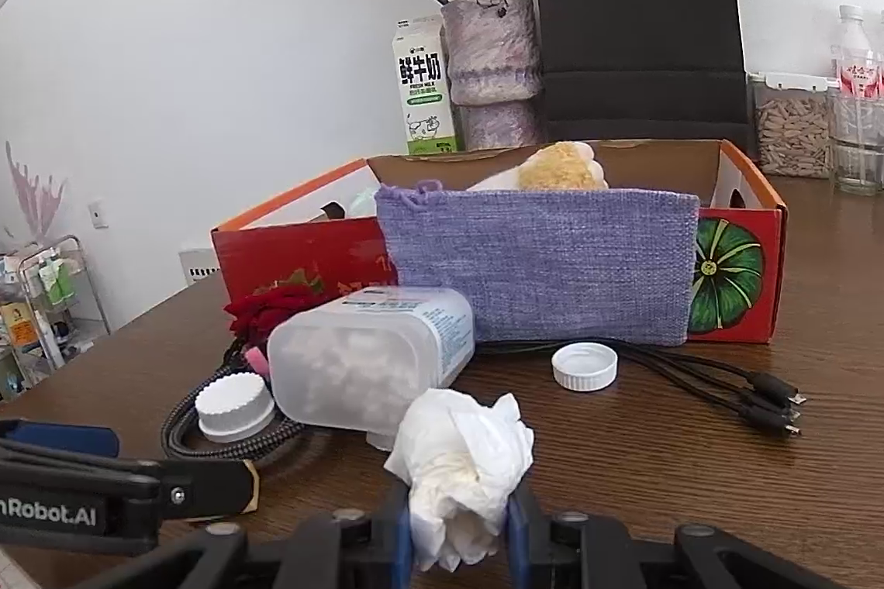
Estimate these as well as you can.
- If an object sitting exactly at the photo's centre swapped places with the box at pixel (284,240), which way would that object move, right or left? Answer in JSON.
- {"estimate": "left"}
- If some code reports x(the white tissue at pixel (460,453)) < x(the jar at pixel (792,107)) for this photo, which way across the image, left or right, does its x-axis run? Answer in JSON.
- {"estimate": "right"}
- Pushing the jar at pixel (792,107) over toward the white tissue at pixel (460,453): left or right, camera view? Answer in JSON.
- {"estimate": "left"}
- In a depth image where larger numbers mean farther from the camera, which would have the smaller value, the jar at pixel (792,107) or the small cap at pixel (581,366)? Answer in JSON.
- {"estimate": "the small cap"}
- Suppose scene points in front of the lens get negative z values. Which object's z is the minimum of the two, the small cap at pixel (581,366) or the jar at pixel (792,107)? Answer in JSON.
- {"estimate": "the jar"}
